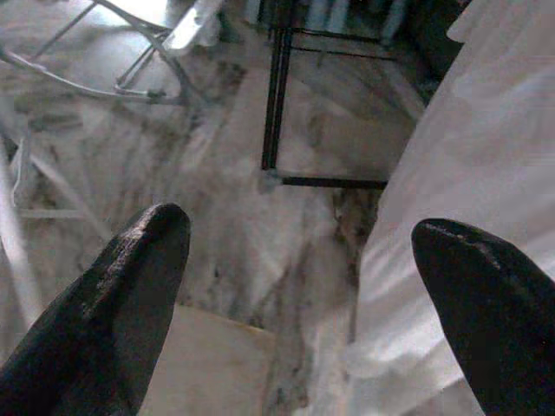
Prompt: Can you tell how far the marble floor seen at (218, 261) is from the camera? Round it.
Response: 30 in.

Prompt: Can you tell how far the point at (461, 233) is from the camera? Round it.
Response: 3 in.

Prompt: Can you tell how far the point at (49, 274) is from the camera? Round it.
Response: 27 in.

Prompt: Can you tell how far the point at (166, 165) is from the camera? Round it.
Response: 35 in.

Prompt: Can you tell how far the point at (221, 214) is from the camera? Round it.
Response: 33 in.

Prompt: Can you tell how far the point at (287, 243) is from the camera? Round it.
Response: 32 in.

